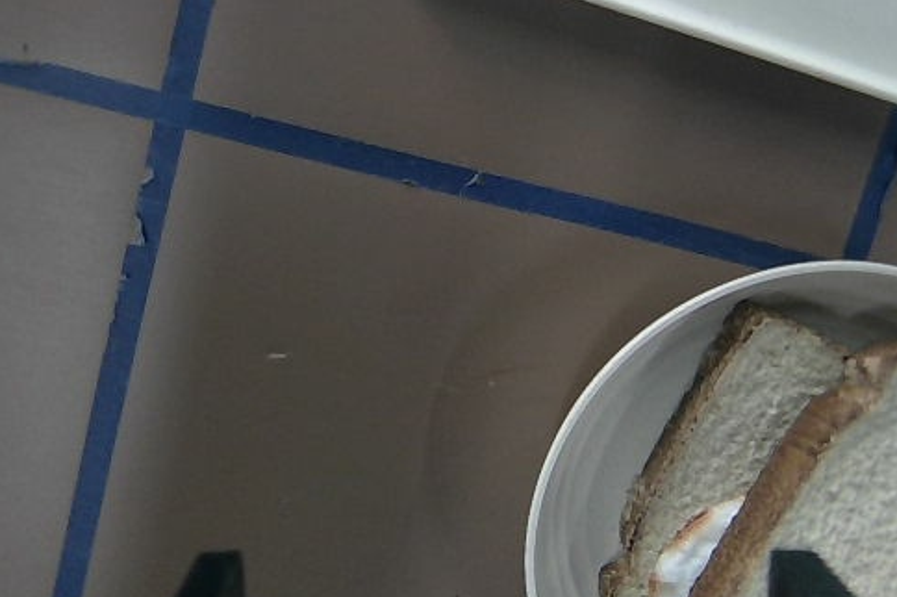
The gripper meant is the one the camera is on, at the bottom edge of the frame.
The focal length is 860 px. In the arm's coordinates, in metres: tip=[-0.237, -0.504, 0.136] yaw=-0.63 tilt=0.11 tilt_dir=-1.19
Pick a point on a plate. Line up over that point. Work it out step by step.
Plate: pixel (571, 510)
Where the gripper would land: (431, 363)
Gap right in the picture: about 0.047 m
Gap up in the picture: about -0.053 m
Picture right, in the arm's axes = (cos(yaw), sin(yaw)) = (cos(-0.63), sin(-0.63)) = (0.808, -0.589)
Picture up, in the arm's axes = (-sin(yaw), cos(yaw)) = (0.589, 0.808)
Move = gap right * picture right + gap up * picture up = 0.047 * (0.808, -0.589) + (-0.053) * (0.589, 0.808) = (0.007, -0.071) m
Target = tip + move = (-0.237, -0.504) + (0.007, -0.071) = (-0.230, -0.575) m
Distance to move = sqrt(0.007^2 + (-0.071)^2) = 0.071 m
Lined up already (within 0.02 m)? 0.071 >= 0.02, so no
